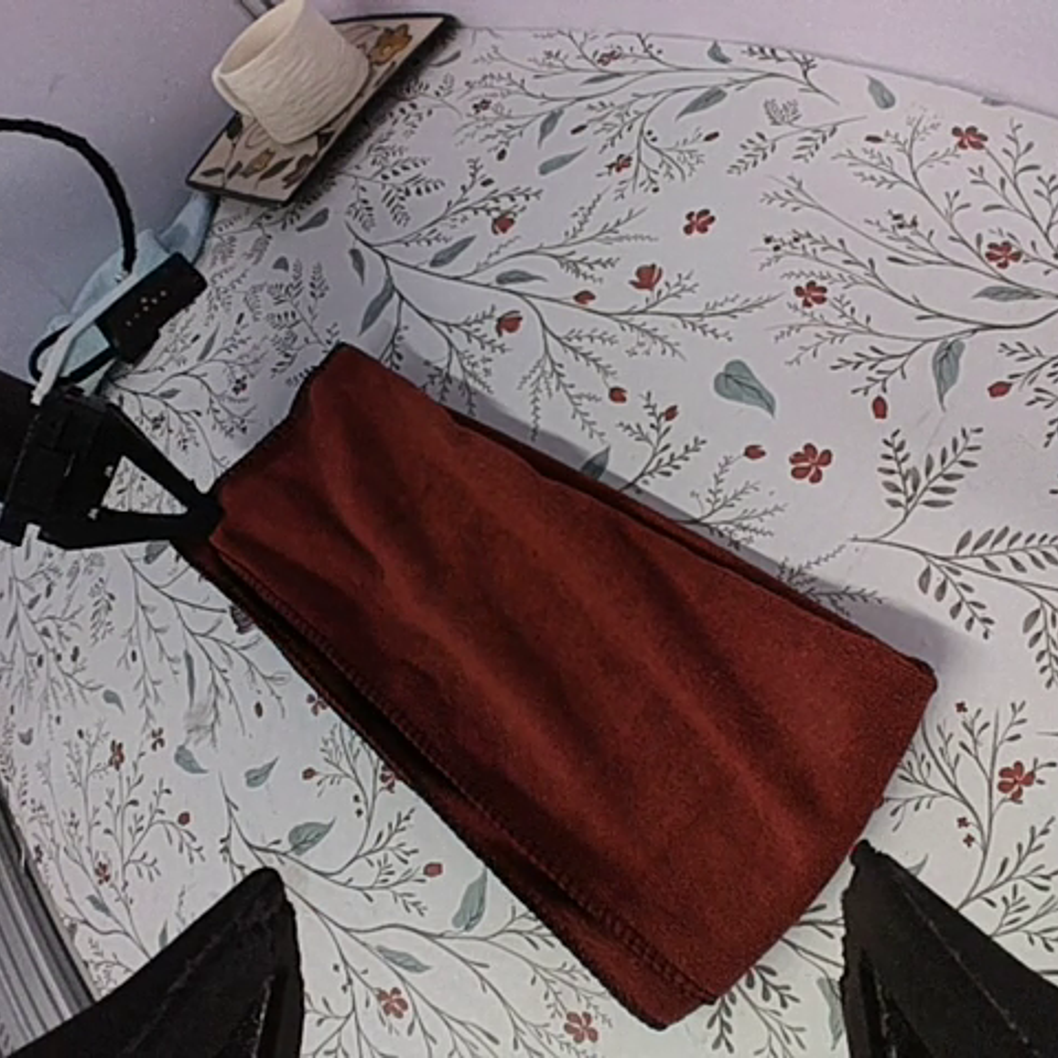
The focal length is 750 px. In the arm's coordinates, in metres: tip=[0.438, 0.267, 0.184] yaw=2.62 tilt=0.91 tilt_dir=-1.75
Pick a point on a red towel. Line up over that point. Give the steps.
Red towel: pixel (653, 732)
Spot straight below the gripper: (764, 848)
Offset right in the picture ≈ -0.038 m
Offset up in the picture ≈ 0.044 m
Picture right, in the arm's axes = (cos(yaw), sin(yaw)) = (cos(2.62), sin(2.62)) = (-0.867, 0.498)
Picture up, in the arm's axes = (-sin(yaw), cos(yaw)) = (-0.498, -0.867)
Move = offset right × picture right + offset up × picture up = -0.038 × (-0.867, 0.498) + 0.044 × (-0.498, -0.867) = (0.011, -0.057) m
New position = tip + move = (0.438, 0.267) + (0.011, -0.057) = (0.449, 0.210) m
Distance to move = √(0.011² + (-0.057)²) = 0.058 m
Already lined up (within 0.02 m)? 0.058 ≥ 0.02, so no
